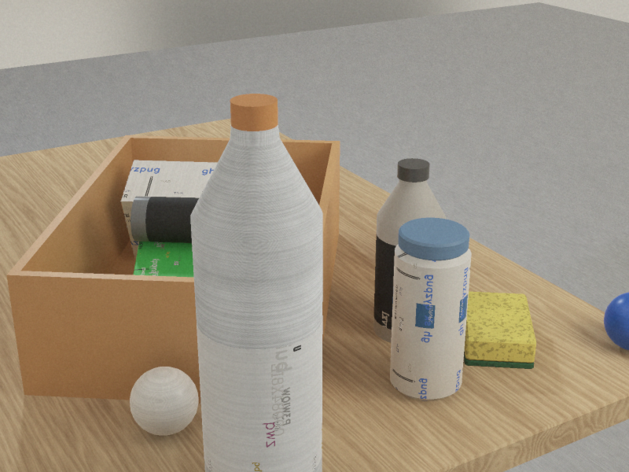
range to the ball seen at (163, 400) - 76.4 cm
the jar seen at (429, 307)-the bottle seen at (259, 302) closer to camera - The bottle
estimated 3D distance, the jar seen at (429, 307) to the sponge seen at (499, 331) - 12.9 cm
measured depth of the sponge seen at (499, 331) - 89.6 cm
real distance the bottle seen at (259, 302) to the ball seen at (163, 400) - 19.9 cm
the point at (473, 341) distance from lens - 88.3 cm
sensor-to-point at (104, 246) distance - 104.6 cm
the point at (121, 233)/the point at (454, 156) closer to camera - The point at (121, 233)
